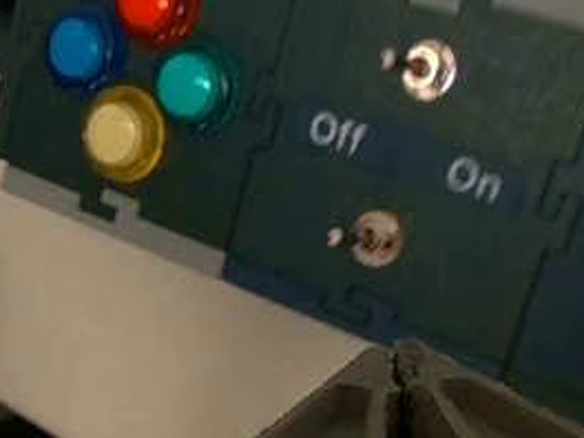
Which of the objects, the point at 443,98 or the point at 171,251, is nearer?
the point at 443,98

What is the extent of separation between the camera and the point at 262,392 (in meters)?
0.418

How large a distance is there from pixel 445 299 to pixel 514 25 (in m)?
0.084

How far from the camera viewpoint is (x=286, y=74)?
0.301 m

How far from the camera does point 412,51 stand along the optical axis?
28.2 centimetres

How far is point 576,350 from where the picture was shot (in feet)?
0.876

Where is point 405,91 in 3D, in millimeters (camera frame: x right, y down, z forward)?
(35, -39, 284)

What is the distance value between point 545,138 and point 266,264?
3.91 inches

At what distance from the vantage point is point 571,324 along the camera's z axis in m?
0.267

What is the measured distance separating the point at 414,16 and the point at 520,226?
0.071 meters

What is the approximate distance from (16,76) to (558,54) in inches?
7.70

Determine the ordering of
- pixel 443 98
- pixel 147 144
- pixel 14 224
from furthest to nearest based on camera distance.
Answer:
1. pixel 14 224
2. pixel 147 144
3. pixel 443 98

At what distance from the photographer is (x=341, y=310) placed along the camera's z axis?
300 millimetres

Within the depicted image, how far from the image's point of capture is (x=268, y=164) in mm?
307

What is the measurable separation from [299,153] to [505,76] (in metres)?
0.070

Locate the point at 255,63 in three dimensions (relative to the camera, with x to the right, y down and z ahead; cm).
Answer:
(-1.1, -5.1, 30.6)

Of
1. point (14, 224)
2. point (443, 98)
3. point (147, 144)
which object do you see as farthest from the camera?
point (14, 224)

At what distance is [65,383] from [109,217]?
0.159 m

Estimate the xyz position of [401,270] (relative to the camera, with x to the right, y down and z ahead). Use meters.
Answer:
(0.034, 0.016, 0.289)

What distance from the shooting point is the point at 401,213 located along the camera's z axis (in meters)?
0.288

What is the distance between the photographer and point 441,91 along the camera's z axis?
27.9 cm
